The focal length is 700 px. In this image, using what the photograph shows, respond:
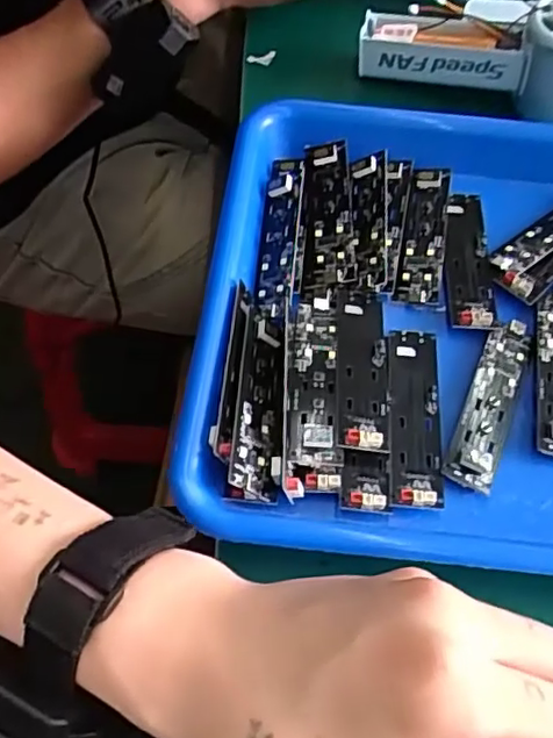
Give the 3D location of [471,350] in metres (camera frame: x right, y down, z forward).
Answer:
(0.096, -0.009, 0.343)

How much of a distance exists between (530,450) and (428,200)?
0.495 feet

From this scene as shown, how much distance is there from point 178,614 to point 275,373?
0.13 metres

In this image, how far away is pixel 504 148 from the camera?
397mm

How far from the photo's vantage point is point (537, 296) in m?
0.36

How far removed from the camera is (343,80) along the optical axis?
457 mm

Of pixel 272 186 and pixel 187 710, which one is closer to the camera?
pixel 187 710

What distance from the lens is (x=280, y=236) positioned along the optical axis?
367 millimetres

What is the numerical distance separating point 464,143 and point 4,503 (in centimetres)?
30.7

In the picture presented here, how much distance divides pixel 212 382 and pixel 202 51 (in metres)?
0.53

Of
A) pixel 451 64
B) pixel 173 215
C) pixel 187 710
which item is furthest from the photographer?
pixel 173 215

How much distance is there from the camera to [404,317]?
0.35 metres

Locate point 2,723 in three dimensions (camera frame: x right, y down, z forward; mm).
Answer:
(-89, 116, 227)

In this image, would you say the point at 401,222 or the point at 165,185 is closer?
the point at 401,222

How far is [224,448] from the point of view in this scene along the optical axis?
0.957 feet

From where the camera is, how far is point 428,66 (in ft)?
1.41

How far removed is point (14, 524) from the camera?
23.5 cm

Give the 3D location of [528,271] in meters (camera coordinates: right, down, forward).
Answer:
(0.130, -0.050, 0.360)

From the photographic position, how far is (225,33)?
699 millimetres

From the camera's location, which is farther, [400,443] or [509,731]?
[400,443]

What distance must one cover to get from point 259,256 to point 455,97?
0.18 metres

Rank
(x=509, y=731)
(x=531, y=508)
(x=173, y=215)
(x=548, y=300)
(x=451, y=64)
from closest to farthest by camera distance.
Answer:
(x=509, y=731) < (x=531, y=508) < (x=548, y=300) < (x=451, y=64) < (x=173, y=215)

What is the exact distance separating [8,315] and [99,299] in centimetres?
75.0
